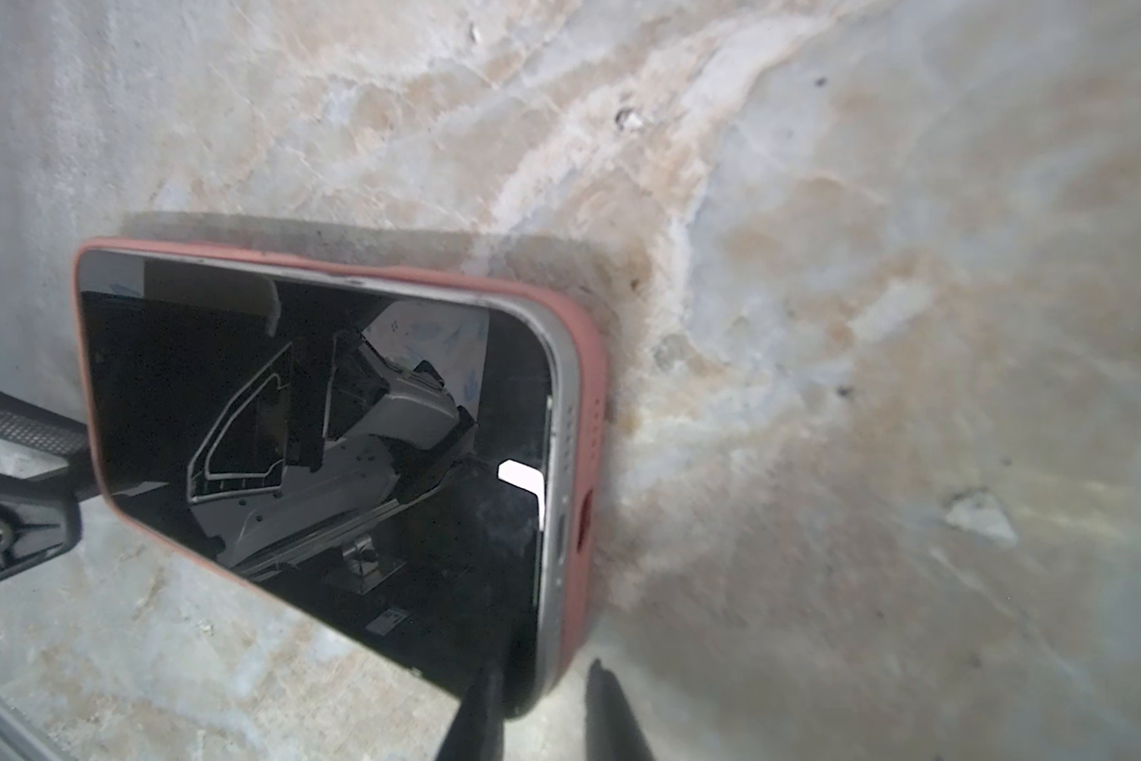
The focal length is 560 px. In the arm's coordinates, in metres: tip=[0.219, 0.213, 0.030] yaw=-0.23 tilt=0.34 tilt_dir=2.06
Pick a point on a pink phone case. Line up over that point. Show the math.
Pink phone case: pixel (582, 330)
Going straight down, the gripper lands at: (540, 691)
Error right in the image ≈ 0.005 m
Error up in the image ≈ 0.057 m
Image right, in the arm's axes = (cos(yaw), sin(yaw)) = (cos(-0.23), sin(-0.23)) = (0.974, -0.228)
Image up, in the arm's axes = (-sin(yaw), cos(yaw)) = (0.228, 0.974)
Move = error right × image right + error up × image up = 0.005 × (0.974, -0.228) + 0.057 × (0.228, 0.974) = (0.018, 0.054) m
New position = tip + move = (0.219, 0.213) + (0.018, 0.054) = (0.237, 0.267) m
Distance to move = √(0.018² + 0.054²) = 0.057 m
Lined up before the move (within 0.02 m)? 0.057 ≥ 0.02, so no
